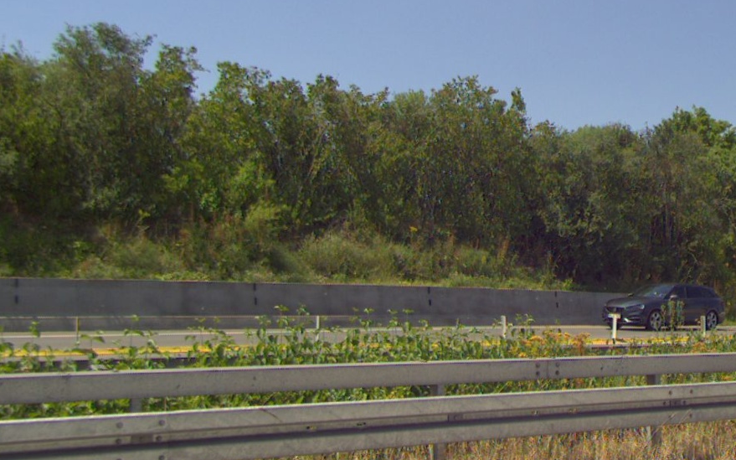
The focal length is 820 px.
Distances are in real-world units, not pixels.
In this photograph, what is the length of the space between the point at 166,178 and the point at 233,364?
16.6m

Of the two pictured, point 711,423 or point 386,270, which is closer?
point 711,423

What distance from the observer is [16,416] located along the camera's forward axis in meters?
5.95

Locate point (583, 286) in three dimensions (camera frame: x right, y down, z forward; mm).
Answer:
(7311, 1834, 27296)

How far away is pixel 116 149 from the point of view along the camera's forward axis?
23.7 metres

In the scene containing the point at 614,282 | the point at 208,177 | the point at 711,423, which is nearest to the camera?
the point at 711,423

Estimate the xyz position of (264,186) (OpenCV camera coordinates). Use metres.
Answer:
(-2.86, -1.18, 24.74)

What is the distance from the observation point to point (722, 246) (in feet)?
136

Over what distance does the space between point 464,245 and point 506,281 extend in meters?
1.73

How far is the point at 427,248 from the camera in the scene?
82.5 feet

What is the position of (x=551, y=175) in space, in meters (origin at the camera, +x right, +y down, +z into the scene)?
(6.42, -1.86, 28.39)

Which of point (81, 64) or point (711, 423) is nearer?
point (711, 423)

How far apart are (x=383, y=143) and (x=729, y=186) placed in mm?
18575

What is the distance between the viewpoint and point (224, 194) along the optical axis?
75.7 ft

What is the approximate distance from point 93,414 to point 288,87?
68.7ft

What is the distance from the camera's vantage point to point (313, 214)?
24879 millimetres

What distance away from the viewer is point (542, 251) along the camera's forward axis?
2820cm

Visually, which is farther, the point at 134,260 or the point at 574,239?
the point at 574,239

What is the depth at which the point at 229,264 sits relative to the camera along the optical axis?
21.9 meters

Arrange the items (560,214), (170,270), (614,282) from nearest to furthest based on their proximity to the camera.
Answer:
(170,270)
(560,214)
(614,282)

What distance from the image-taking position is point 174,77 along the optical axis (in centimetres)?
2374

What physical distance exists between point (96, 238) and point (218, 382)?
17.1m

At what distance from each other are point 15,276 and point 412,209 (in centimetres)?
1373
